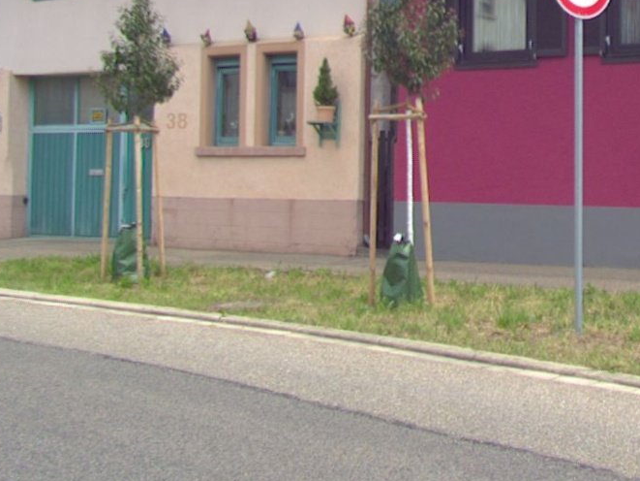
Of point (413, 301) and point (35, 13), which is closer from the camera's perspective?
point (413, 301)

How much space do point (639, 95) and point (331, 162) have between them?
16.1ft

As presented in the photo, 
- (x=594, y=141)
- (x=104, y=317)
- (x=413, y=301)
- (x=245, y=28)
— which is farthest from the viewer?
(x=245, y=28)

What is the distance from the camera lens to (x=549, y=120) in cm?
1252

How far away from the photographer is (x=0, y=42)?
762 inches

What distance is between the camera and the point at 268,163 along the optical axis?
50.8 ft

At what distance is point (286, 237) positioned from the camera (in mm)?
15308

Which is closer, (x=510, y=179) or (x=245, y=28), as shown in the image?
(x=510, y=179)

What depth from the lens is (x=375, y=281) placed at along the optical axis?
1166 centimetres

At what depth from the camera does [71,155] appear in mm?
18889

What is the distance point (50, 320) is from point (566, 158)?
6422 mm

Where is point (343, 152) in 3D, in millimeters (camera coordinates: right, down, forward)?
(374, -1264, 14616)

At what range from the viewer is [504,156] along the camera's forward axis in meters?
13.0

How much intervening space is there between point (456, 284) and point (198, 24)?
25.6ft

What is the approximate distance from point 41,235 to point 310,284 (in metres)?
9.27

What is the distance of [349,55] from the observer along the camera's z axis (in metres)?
14.5

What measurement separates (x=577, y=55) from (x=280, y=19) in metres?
5.27

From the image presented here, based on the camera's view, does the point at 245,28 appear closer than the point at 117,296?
No

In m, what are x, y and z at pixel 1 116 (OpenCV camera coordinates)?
(-5.71, -2.26, 19.35)

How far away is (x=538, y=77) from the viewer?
12.6 m

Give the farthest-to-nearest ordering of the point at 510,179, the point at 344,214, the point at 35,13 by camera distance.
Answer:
the point at 35,13
the point at 344,214
the point at 510,179

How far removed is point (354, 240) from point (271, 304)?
4504mm

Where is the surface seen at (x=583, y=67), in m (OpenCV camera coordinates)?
(3.43, -2.19, 12.20)
